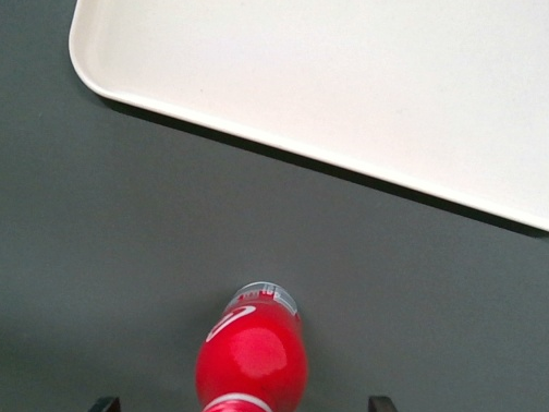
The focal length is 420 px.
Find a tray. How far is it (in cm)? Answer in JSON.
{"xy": [468, 101], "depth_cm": 28.4}
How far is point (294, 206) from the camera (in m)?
0.29
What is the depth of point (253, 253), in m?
0.30
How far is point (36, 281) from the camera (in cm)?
30.0
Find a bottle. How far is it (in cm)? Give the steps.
Position in the image: (253, 362)
Endpoints: (196, 380), (293, 411)
Apparent size = √((293 − 196)² + (411 − 380)²) = 102 px
Physical size ≈ 4.3 cm
Distance from the camera = focal length × physical size / apparent size = 420 × 4.3 / 102 = 17.7 cm
